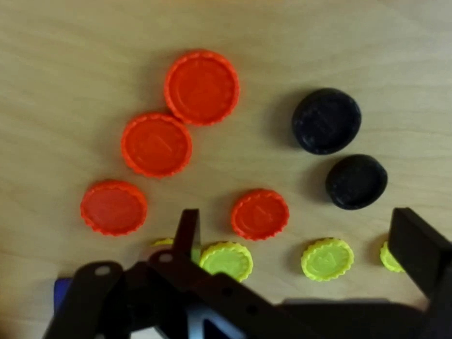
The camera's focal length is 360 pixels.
Prompt: Without touching the camera, which way should the yellow disc at [327, 259] be moved sideways so that it's centred horizontally in the frame?
A: right
B: left
Response: B

Prompt: Please state how far the red disc at [260, 214] has to travel left/right, up/down and forward/back, in directions relative to the camera, to get to the yellow disc at [327, 259].
A: 43 millimetres right, then 30 millimetres down, then 25 millimetres forward
B: 43 millimetres left, then 30 millimetres down, then 25 millimetres forward
C: 43 millimetres right, then 30 millimetres up, then 25 millimetres forward
D: 43 millimetres left, then 30 millimetres up, then 25 millimetres forward
Response: A

Prompt: Quick one: the yellow disc at [327, 259] wider than 47 millimetres?
A: No
B: Yes
Response: A

Prompt: Does the red disc at [260, 214] measure narrower than 20 millimetres?
A: No
B: Yes
Response: A

